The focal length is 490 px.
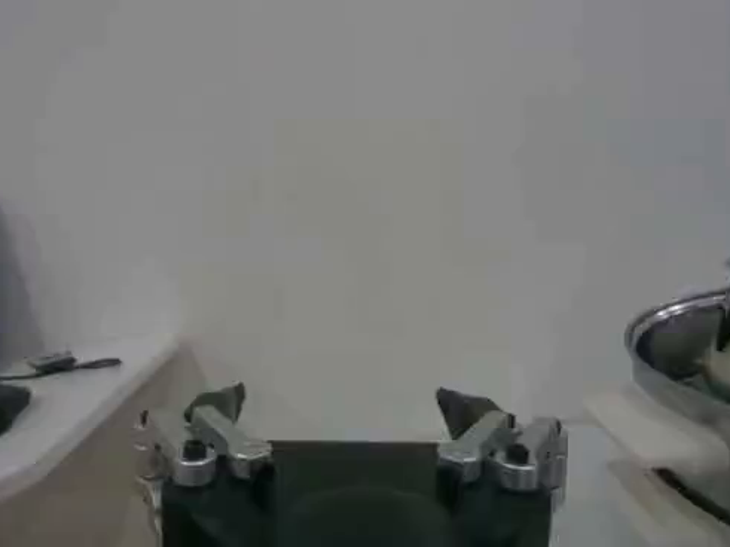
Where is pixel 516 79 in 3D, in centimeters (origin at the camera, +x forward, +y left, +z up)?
(62.4, -18.5, 24.0)

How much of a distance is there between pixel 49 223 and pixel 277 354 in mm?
377

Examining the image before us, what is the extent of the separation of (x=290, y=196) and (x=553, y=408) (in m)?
0.466

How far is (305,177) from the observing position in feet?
2.133

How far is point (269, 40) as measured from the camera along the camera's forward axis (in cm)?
61.6

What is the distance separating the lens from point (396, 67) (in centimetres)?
62.3

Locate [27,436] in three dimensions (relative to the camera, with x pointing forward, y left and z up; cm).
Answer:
(40.6, 30.0, -14.5)

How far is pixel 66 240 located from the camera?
2.179ft

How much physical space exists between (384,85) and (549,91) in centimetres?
20.3

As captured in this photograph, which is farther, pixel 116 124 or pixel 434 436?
pixel 434 436

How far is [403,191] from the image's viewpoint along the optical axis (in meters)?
0.653

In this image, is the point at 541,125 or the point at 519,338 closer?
the point at 541,125

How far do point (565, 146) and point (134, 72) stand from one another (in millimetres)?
567

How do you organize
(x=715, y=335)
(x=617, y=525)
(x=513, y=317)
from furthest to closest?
(x=513, y=317), (x=617, y=525), (x=715, y=335)

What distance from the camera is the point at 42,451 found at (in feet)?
1.239

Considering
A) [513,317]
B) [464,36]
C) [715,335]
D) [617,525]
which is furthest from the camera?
[513,317]

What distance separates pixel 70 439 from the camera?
0.404 m

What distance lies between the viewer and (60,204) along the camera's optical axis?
0.654m

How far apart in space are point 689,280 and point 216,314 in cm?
63.2

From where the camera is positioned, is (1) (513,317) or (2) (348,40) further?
(1) (513,317)

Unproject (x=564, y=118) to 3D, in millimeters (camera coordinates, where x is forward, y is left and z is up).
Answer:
(633, -245, 193)

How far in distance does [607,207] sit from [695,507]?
417 millimetres

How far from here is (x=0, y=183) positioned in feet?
2.124
